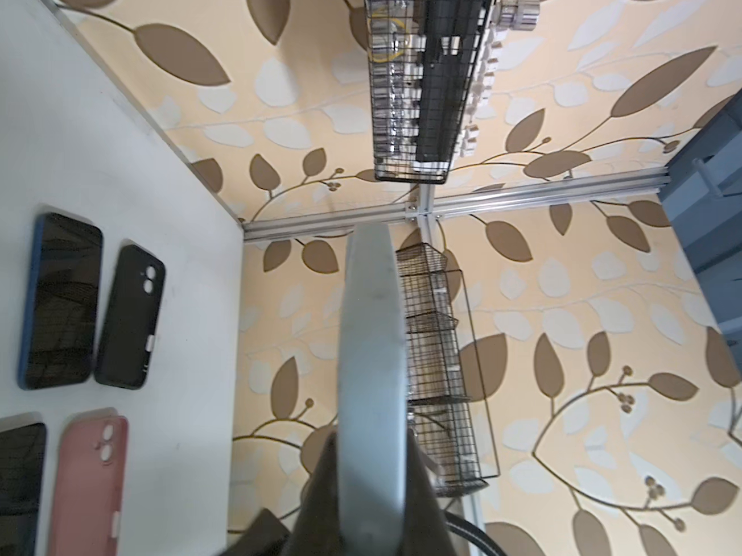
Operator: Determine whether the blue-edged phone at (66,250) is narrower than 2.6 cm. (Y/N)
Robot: N
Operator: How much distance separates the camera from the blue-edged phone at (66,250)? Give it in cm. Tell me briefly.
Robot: The blue-edged phone at (66,250) sits 36.6 cm from the camera.
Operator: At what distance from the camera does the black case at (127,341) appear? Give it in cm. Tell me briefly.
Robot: The depth of the black case at (127,341) is 43.5 cm.
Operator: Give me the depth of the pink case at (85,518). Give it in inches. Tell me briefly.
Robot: The pink case at (85,518) lies at roughly 14.0 in from the camera.
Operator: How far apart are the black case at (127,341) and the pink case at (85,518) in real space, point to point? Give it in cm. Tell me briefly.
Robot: From the black case at (127,341) to the pink case at (85,518) it is 15.7 cm.
